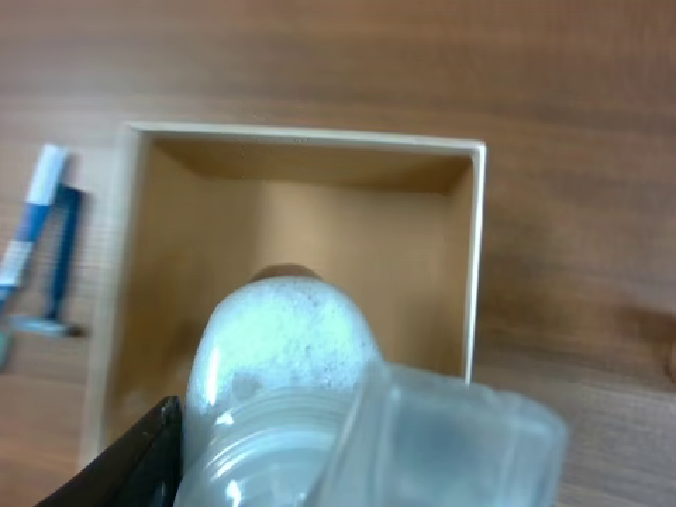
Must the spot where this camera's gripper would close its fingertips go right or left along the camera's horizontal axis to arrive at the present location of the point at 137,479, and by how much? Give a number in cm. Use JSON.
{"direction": "left", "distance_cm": 2.2}

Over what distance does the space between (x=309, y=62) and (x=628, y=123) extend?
0.745 ft

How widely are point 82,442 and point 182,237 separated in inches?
7.14

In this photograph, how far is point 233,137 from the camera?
0.793 feet

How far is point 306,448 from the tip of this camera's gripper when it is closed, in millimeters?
18

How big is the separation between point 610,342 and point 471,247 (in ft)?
0.489

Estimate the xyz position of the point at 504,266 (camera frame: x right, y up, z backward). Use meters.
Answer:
(0.113, -0.009, -0.318)

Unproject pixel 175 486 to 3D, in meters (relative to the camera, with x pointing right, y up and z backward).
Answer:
(-0.030, -0.043, -0.082)

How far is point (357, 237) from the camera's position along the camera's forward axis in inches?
12.87

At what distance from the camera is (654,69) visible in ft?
1.060

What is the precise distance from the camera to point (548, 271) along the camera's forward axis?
316mm

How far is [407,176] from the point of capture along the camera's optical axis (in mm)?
291

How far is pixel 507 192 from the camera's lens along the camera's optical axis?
12.71 inches

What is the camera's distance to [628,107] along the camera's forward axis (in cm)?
32.2

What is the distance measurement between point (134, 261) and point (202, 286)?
0.088 metres

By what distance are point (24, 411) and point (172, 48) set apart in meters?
0.308

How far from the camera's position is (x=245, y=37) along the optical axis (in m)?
0.350

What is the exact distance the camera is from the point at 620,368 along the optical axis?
30.7 centimetres

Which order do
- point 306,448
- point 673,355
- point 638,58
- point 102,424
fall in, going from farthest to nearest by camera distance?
1. point 638,58
2. point 673,355
3. point 102,424
4. point 306,448

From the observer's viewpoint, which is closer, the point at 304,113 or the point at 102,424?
the point at 102,424

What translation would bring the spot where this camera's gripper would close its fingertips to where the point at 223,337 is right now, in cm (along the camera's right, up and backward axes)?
(-1.8, 1.7, -0.1)

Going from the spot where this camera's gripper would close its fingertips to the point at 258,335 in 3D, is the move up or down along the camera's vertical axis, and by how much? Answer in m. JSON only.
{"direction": "up", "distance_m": 0.017}

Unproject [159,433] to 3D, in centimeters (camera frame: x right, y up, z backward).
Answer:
(-3.0, -3.0, -7.4)

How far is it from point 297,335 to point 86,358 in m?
0.310

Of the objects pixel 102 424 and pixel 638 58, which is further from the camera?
pixel 638 58

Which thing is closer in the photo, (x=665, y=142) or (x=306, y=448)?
(x=306, y=448)

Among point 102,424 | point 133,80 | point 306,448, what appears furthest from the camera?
point 133,80
